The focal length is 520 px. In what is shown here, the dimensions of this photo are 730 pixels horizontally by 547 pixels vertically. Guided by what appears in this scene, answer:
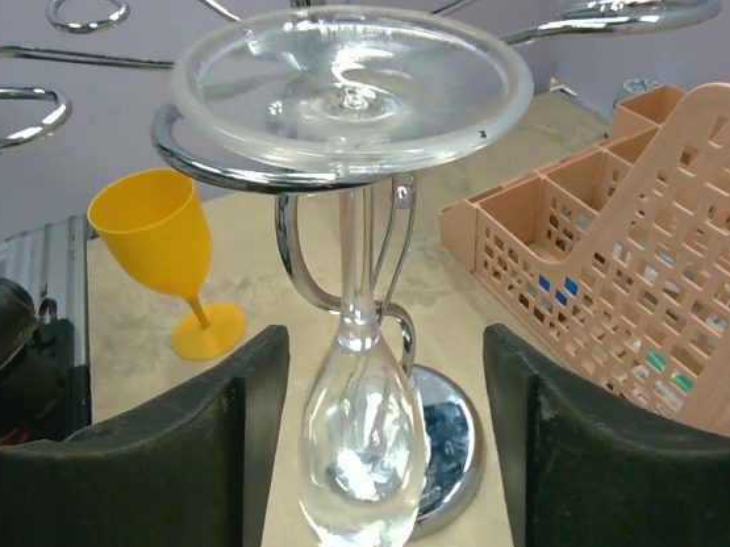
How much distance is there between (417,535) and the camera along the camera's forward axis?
0.357m

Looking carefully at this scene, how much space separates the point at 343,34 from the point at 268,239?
52.0cm

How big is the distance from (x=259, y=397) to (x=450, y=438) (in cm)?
30.3

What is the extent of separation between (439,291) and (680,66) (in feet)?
1.363

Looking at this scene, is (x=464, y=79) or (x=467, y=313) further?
(x=467, y=313)

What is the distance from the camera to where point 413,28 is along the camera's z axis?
11.7 cm

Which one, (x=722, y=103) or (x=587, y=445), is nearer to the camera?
(x=587, y=445)

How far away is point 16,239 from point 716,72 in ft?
2.876

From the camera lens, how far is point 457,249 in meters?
0.544

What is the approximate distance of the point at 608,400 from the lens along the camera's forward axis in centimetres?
8.8

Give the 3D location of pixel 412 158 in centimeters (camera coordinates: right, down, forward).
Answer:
(0.7, -1.8, 8.0)

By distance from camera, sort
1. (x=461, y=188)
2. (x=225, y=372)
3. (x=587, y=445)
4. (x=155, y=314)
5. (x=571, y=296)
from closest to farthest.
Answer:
(x=587, y=445) → (x=225, y=372) → (x=571, y=296) → (x=155, y=314) → (x=461, y=188)

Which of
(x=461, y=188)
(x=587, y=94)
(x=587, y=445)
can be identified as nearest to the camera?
(x=587, y=445)

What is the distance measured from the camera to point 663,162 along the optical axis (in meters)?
0.268

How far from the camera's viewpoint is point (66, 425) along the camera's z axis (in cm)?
45.3

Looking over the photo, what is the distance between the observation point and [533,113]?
75.7 cm

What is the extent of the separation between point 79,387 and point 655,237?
19.50 inches

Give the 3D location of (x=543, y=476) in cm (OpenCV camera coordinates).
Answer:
(3.2, 3.6, 9.0)

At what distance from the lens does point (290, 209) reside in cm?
21.4

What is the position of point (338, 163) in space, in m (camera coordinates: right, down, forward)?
(-0.004, -0.017, 0.080)

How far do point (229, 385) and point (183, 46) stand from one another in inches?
24.31

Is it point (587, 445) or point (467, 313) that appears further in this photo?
point (467, 313)

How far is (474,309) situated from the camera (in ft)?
1.646
